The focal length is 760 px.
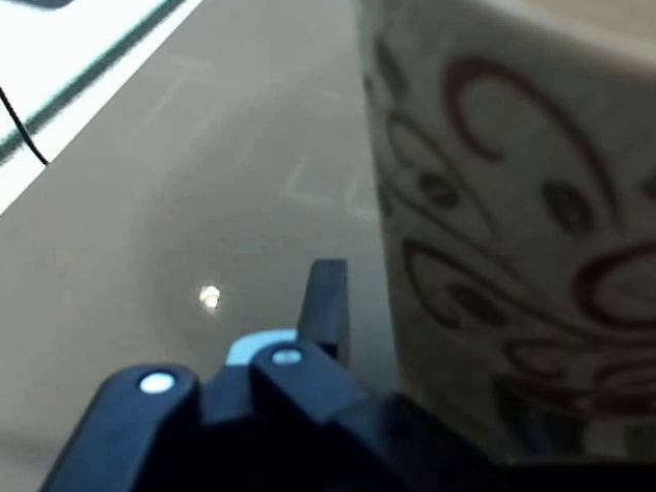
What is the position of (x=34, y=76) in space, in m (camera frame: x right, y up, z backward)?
(-0.600, 0.351, -1.607)

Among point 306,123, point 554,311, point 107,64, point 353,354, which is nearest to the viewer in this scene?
point 554,311

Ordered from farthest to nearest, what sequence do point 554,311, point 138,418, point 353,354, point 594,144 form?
point 353,354 → point 138,418 → point 554,311 → point 594,144

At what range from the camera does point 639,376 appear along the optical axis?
0.293ft

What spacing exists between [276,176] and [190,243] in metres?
0.03

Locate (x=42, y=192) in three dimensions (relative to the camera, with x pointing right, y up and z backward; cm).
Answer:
(-7.5, 1.4, -20.7)

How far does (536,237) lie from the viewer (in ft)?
0.24

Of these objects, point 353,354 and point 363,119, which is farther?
point 363,119

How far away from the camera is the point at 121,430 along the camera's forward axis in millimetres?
104

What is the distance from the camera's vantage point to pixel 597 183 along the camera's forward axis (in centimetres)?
6.4

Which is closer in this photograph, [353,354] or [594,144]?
[594,144]

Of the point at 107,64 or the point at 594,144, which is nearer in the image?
the point at 594,144

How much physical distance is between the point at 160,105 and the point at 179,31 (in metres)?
0.04

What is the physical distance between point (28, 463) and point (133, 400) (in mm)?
62

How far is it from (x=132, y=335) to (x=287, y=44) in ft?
0.38

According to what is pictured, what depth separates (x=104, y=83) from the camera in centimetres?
157.2

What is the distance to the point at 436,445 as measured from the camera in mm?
91

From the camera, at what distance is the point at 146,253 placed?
19.2 cm

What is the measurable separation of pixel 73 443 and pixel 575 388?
0.07 m

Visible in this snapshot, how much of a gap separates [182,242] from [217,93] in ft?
0.19

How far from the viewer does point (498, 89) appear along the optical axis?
0.06 meters

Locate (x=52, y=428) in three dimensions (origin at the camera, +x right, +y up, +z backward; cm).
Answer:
(-5.6, -3.7, -16.3)

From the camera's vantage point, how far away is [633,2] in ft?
0.41
